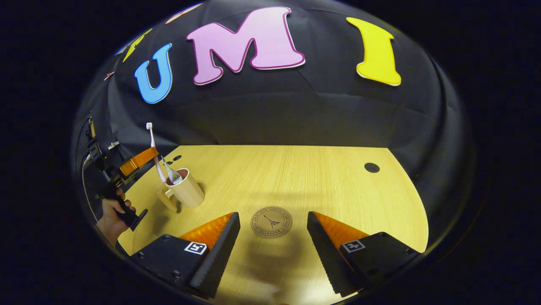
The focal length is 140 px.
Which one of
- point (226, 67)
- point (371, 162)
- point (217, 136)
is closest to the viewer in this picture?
point (226, 67)

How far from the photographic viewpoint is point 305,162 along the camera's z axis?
0.431 meters

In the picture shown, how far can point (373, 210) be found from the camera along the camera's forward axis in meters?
0.219

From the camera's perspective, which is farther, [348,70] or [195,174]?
[195,174]

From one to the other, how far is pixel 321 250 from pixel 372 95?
1.512ft

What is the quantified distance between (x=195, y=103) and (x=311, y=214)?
54.9 cm

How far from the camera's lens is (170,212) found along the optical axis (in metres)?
0.281

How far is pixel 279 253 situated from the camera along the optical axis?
189 mm

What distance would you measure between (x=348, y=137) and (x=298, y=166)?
0.225 m

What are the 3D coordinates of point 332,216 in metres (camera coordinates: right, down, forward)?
(0.130, 0.143, 0.242)

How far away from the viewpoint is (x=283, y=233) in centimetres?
22.7

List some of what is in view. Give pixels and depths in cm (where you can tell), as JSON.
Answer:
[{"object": "round brown coaster", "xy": [271, 221], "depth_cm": 25.7}, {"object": "beige cup", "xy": [188, 194], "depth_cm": 28.5}, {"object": "yellow wooden table", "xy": [304, 178], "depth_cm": 36.5}, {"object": "crumpled toothpaste tube", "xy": [172, 176], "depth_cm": 27.4}, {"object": "toothbrush", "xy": [152, 142]}]

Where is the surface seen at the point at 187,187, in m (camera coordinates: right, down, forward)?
(-0.207, 0.087, 0.281)

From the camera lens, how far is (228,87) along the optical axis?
14.74 inches

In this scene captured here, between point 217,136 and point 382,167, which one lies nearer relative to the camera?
point 382,167

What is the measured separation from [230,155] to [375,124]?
1.869 feet

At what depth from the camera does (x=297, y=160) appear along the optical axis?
443 millimetres

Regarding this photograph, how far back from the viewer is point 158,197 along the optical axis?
0.758 ft
